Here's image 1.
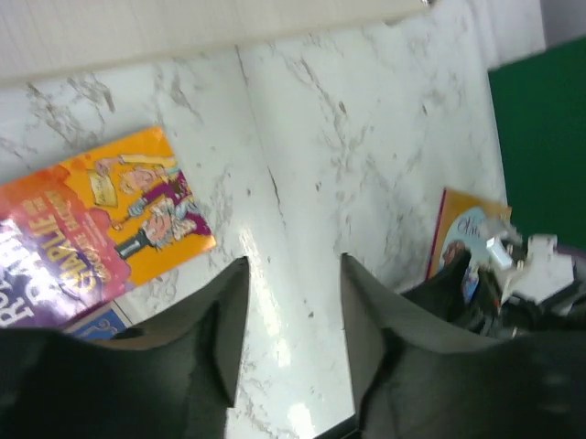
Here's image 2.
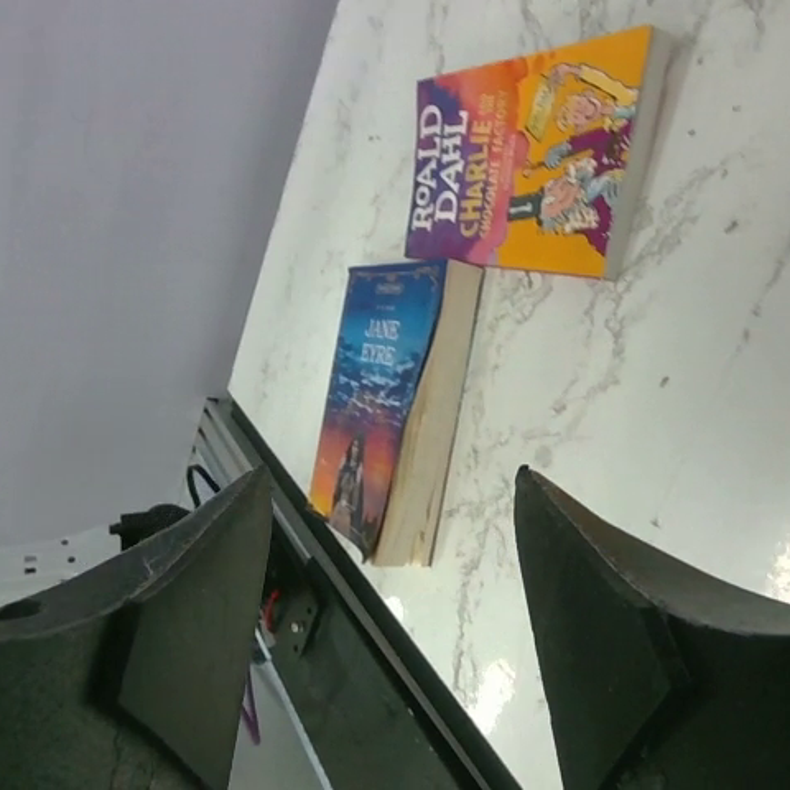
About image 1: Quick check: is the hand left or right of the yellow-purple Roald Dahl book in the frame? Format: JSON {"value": "right"}
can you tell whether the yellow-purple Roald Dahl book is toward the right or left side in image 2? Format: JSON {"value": "right"}
